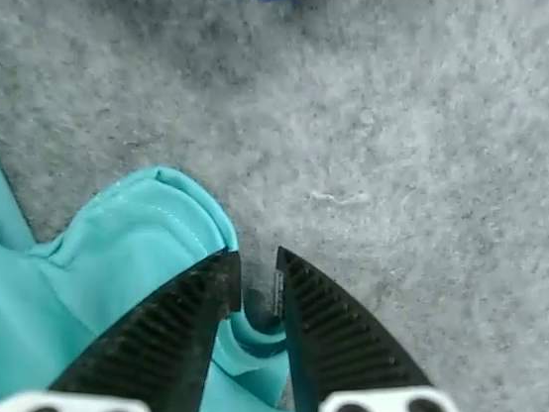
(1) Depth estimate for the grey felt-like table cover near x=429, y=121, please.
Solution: Looks like 14.5 cm.
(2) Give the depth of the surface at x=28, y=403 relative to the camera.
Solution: I'd say 7.4 cm.
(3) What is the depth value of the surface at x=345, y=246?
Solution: That's 15.5 cm.
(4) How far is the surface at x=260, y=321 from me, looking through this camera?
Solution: 15.9 cm or so.
